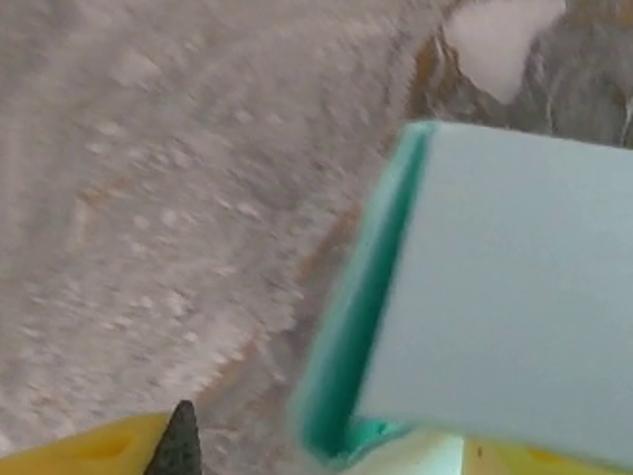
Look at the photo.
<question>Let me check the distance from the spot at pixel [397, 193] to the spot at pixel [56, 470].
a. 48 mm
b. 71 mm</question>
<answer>a</answer>
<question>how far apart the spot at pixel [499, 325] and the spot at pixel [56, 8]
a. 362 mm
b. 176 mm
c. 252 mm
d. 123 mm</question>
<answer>d</answer>
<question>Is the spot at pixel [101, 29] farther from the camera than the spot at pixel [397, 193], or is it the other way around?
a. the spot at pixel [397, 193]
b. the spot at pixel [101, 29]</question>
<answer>b</answer>
